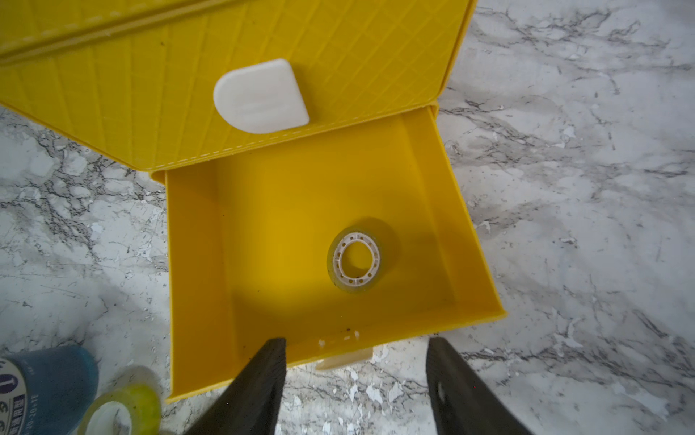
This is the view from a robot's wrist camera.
Which way should you move, and how far in each direction, so you point directly at the glossy yellow-green tape roll @ (129, 406) in millimetres? A rough figure will do.
left by 157 mm; down by 102 mm

In the direction the gripper is pointing, how far off is the glossy yellow-green tape roll @ (129, 406) in millimetres? A rough figure will do.
34 mm

